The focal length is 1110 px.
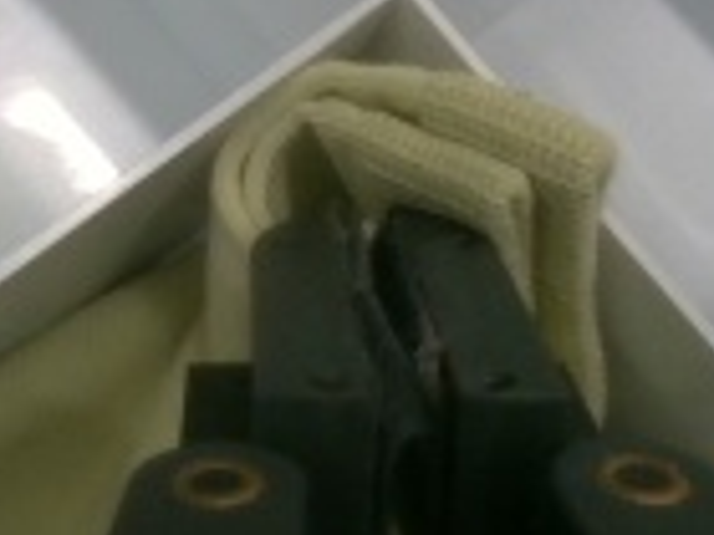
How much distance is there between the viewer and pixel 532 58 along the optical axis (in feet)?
0.563

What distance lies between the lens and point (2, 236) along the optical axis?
0.144 m

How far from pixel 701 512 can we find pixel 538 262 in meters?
0.028

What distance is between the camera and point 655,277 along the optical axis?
0.322 feet

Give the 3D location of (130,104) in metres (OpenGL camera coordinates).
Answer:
(-0.032, 0.023, -0.153)

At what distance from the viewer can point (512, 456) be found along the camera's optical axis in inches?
2.83

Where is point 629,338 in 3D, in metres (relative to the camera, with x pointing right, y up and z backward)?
(0.028, -0.007, -0.117)

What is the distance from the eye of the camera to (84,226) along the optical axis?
0.099m

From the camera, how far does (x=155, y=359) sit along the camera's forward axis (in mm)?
107

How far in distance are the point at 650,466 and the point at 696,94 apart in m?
0.121

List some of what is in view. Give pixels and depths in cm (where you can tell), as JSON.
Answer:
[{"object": "dividers", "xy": [22, 216]}, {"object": "pale yellow ribbed cloth", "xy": [48, 435], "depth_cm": 10.4}]

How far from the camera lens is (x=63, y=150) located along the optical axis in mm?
150

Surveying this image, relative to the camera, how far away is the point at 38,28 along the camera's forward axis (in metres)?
0.153
